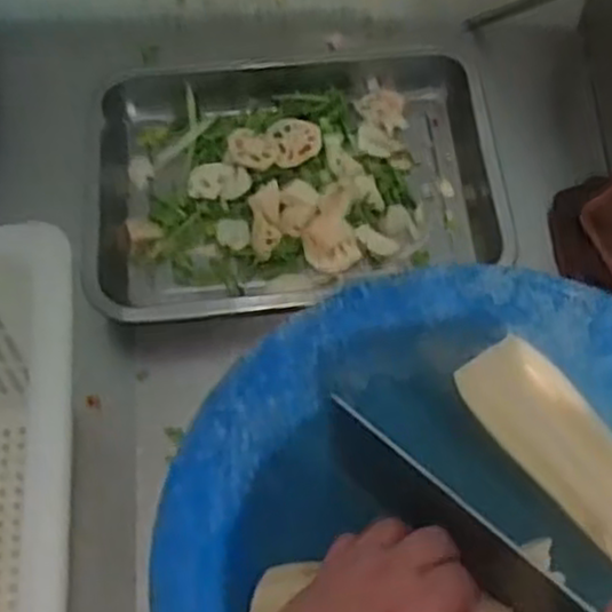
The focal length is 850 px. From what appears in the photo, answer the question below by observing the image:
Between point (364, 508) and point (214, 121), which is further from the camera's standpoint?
point (214, 121)

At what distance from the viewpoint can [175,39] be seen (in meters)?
0.889

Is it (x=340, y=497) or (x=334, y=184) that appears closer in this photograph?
(x=340, y=497)

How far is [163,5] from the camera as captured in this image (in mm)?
862

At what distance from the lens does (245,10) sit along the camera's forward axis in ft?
2.848

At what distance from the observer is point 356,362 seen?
1.941 feet

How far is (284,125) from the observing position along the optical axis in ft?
2.445

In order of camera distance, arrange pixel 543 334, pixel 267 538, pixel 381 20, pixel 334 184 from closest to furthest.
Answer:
1. pixel 267 538
2. pixel 543 334
3. pixel 334 184
4. pixel 381 20

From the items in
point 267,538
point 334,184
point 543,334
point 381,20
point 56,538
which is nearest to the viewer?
point 56,538

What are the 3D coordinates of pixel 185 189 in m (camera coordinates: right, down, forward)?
(-0.103, -0.101, 0.753)

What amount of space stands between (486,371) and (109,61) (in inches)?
21.92

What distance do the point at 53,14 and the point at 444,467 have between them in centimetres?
61.9

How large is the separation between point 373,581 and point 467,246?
1.197ft

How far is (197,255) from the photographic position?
0.730 meters

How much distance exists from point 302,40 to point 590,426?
0.538 metres

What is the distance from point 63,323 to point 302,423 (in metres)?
0.168

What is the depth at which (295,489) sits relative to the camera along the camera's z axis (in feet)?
1.825

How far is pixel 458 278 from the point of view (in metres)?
0.618

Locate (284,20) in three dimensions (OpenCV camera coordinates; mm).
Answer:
(-21, -288, 877)

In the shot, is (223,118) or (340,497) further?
(223,118)

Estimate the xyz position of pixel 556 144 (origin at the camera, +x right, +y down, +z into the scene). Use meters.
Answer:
(0.252, -0.162, 0.848)

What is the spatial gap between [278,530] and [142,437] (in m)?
0.165

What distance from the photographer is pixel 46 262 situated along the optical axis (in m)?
0.526
